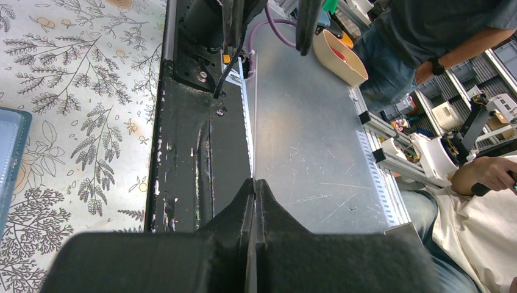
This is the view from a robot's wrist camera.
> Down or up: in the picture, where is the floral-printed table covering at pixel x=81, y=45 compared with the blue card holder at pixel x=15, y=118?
Up
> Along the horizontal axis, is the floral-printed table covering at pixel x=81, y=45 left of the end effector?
Yes
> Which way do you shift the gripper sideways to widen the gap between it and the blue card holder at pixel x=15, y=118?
Right
